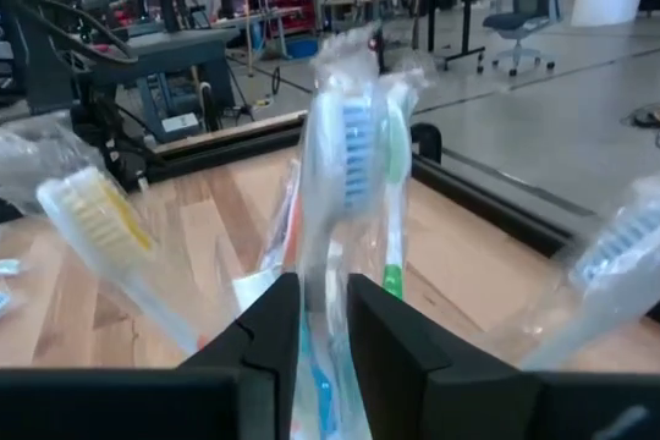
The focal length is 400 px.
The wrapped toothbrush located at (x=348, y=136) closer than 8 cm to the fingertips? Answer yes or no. Yes
